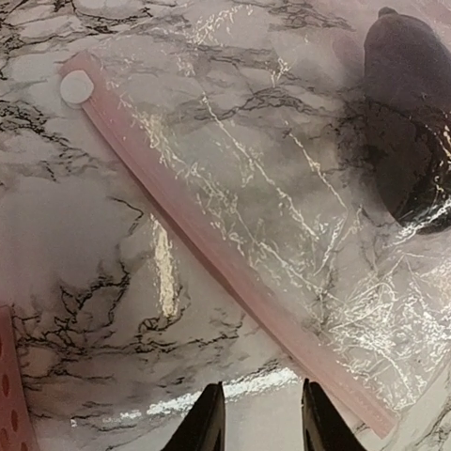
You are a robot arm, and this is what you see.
(1) Tap the dark eggplant on its side farthest from the pink zip strip. Does it scoot left or right as the camera sees it?
Solution: Left
(2) If the dark eggplant and the pink zip strip were packed in a box in reverse order from how the photo shows them, which side would the dark eggplant be on, left or right?
Solution: Left
